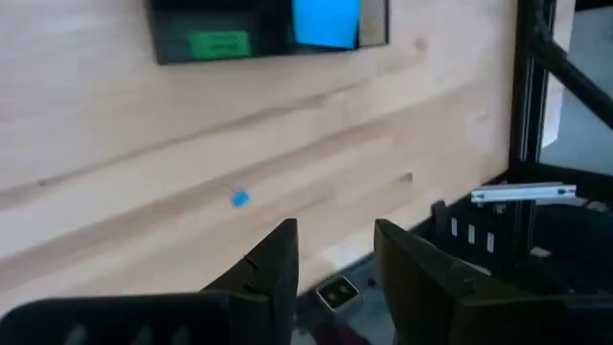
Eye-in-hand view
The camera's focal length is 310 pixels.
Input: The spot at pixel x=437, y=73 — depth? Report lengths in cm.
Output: 41.6 cm
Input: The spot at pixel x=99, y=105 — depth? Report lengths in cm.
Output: 23.5 cm
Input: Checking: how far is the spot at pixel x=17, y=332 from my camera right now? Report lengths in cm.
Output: 3.6 cm
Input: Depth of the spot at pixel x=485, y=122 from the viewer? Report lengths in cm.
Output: 50.1 cm
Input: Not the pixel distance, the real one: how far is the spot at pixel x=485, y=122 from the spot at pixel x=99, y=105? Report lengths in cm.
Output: 52.1 cm
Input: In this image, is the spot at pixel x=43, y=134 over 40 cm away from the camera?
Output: No
